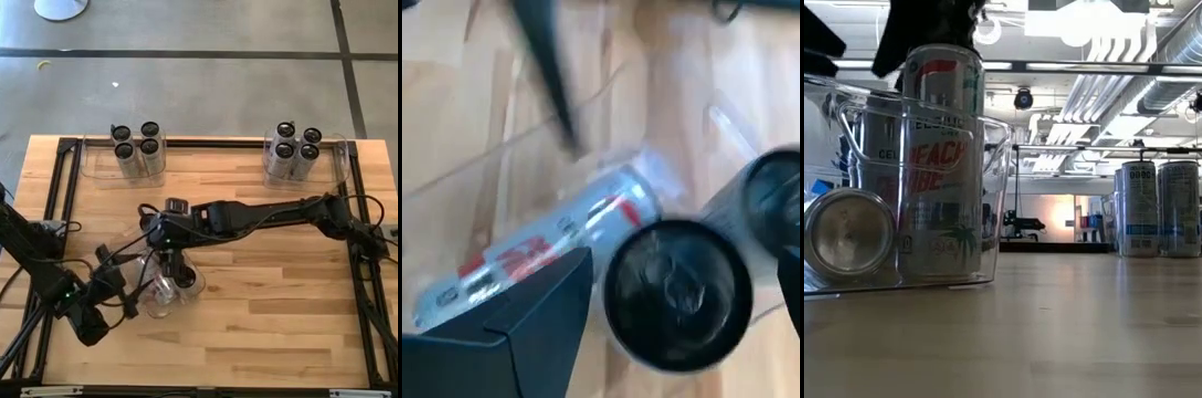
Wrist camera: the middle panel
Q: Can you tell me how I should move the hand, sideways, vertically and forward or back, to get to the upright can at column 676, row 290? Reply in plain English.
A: The hand-frame displacement from the fingertips to the upright can at column 676, row 290 is 0.003 m left, 0.019 m down and 0.012 m forward.
